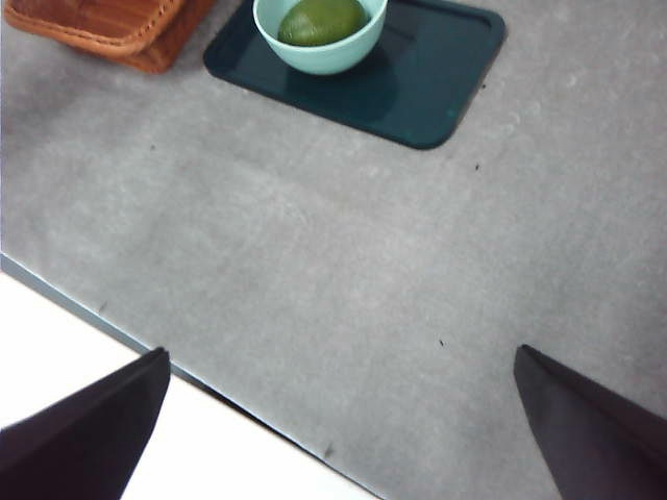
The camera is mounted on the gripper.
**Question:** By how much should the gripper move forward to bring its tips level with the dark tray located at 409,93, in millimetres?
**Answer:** 347 mm

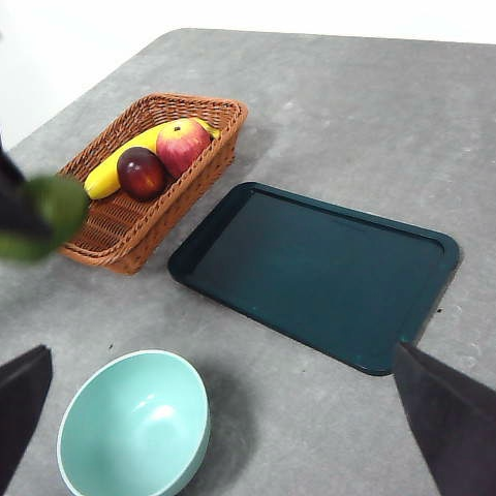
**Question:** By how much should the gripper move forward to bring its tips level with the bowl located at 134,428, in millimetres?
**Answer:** 213 mm

